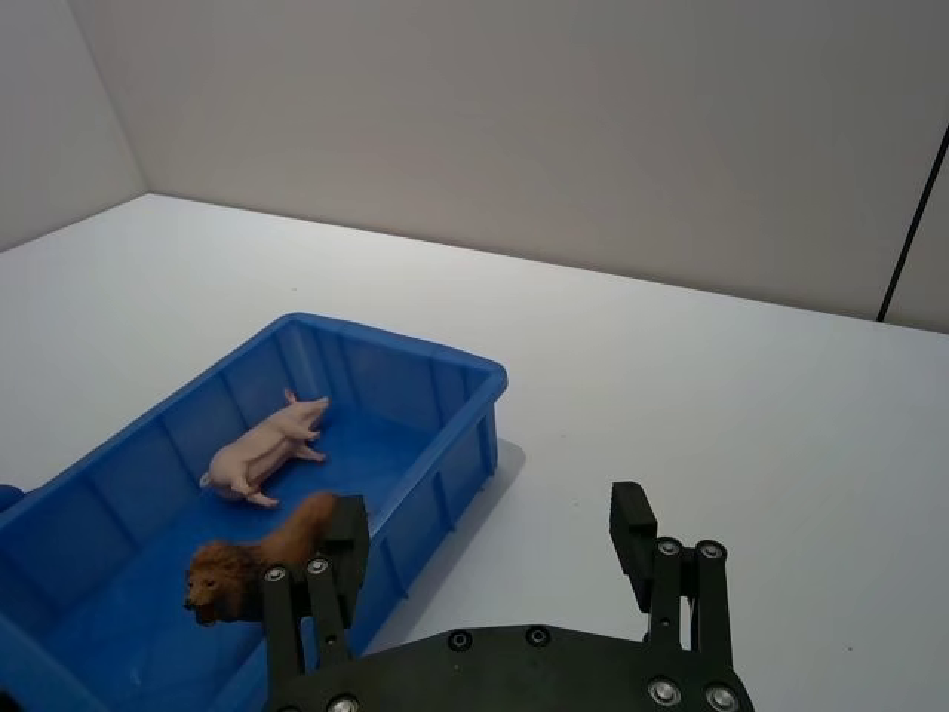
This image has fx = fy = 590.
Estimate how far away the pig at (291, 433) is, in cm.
38.1
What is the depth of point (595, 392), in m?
0.420
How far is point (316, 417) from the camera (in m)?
0.401
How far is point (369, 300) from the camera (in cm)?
55.6
